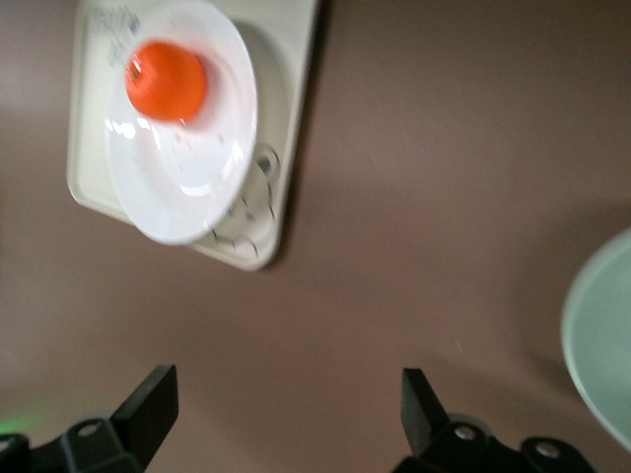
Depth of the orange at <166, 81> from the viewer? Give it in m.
0.338m
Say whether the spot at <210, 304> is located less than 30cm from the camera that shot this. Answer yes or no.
No
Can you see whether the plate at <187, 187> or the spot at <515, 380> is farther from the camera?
The plate at <187, 187>
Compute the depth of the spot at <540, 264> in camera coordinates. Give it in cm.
23.2cm
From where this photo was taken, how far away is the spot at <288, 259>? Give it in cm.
33.8cm
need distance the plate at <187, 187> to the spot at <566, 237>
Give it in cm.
34.1cm
